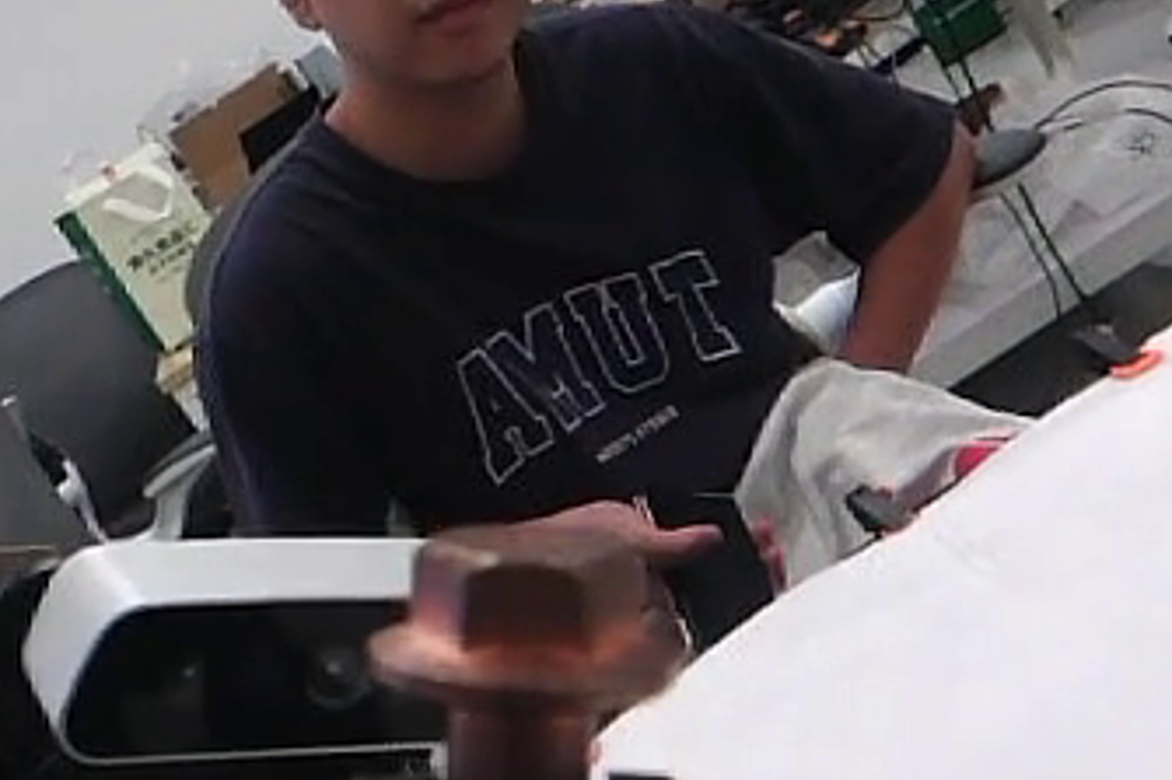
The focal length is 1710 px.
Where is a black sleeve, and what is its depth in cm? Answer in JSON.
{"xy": [299, 466], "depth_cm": 114.1}
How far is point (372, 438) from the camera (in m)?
1.165
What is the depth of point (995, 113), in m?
2.666
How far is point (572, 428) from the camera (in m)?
1.193
